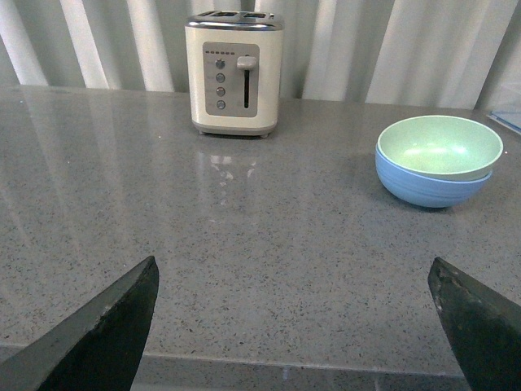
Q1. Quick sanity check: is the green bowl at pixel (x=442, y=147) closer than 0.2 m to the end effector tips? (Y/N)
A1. N.

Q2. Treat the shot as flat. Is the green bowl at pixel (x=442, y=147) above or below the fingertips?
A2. Above.

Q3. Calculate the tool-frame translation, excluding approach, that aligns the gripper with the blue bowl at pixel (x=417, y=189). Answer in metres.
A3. 0.172 m right, 0.105 m down.

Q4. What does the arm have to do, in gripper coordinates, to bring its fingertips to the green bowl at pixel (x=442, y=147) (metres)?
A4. 0.239 m right, 0.087 m down, 0.337 m forward.

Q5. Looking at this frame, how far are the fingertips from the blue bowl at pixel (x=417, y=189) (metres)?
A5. 0.321 m.

